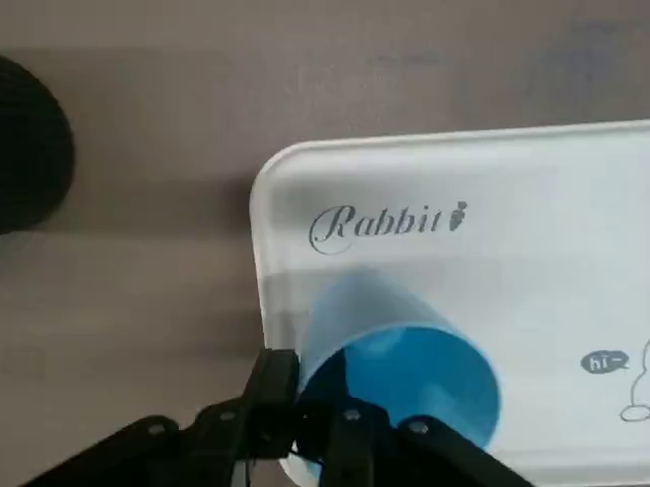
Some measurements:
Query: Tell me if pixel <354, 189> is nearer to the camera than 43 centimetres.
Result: yes
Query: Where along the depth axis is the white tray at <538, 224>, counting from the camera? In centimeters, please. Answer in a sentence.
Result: The distance between the lens and the white tray at <538, 224> is 21.6 centimetres.
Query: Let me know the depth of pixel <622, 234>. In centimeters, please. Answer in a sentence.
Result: In camera coordinates, pixel <622, 234> has a depth of 21.7 centimetres.
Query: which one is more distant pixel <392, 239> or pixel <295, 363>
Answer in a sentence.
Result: Between pixel <392, 239> and pixel <295, 363>, the greater distance from the camera belongs to pixel <392, 239>.
